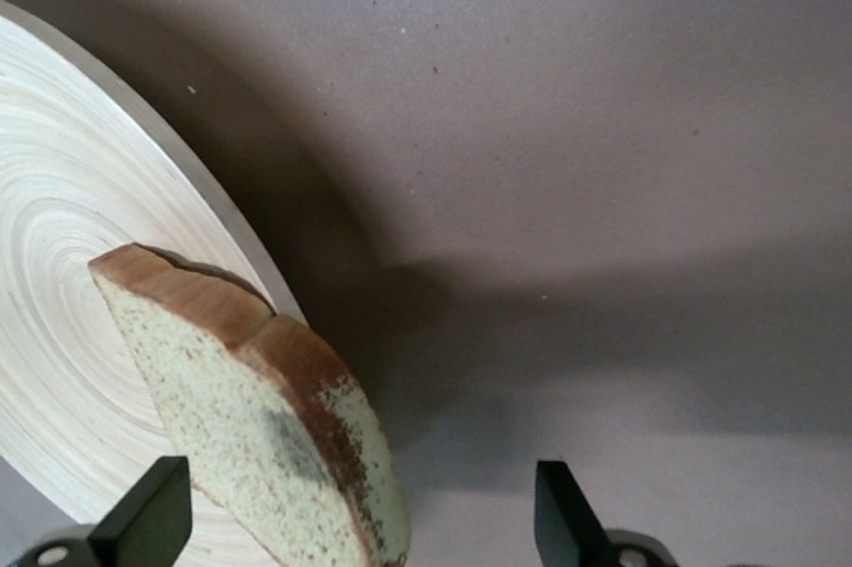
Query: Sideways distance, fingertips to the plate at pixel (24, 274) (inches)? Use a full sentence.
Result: The arm's lateral step to align the jaws with the plate at pixel (24, 274) is 6.8 in to the left.
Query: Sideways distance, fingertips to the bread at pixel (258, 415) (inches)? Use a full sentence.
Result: The arm's lateral step to align the jaws with the bread at pixel (258, 415) is 1.2 in to the left.
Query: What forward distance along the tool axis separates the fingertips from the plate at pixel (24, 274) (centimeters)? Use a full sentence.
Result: The along-axis distance from the fingertips to the plate at pixel (24, 274) works out to 12.5 cm.
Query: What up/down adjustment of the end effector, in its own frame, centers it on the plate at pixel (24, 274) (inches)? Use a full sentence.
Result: The up/down move of the end effector in its own frame that lines it up with the plate at pixel (24, 274) is 1.5 in up.
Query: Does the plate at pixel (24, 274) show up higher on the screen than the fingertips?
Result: Yes.
